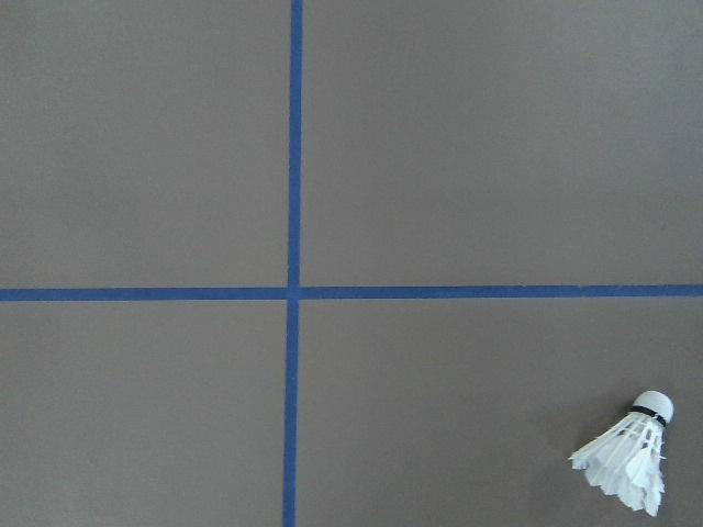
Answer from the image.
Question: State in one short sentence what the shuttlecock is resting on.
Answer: The shuttlecock is resting on a flat grey surface.

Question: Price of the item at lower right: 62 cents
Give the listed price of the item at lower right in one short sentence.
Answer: The item at lower right is priced at 62 cents.

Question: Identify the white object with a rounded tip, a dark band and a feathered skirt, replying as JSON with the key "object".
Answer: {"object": "shuttlecock"}

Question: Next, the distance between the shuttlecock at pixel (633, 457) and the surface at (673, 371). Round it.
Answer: The shuttlecock at pixel (633, 457) and the surface at (673, 371) are 9cm apart.

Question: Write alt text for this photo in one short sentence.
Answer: A white shuttlecock lies on a grey surface marked with two crossing blue lines.

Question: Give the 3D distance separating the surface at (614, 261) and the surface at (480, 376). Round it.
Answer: A straight line from the surface at (614, 261) to the surface at (480, 376) would be 15cm long.

